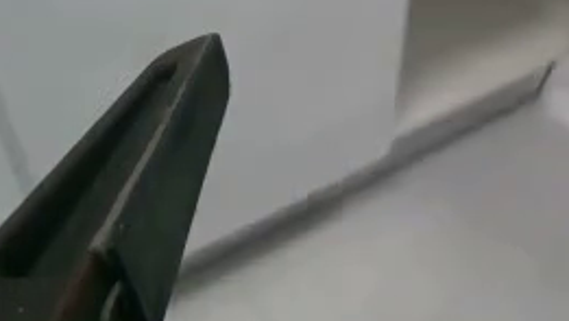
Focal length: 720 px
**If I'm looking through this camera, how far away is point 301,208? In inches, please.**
Maybe 40.0 in.

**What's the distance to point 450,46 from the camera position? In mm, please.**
I'd estimate 1040 mm.

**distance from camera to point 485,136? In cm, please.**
Around 109.1 cm.

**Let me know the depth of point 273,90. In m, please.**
About 0.723 m.

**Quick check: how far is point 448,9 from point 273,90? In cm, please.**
Looks like 48.8 cm.

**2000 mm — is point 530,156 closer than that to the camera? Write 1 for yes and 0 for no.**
1

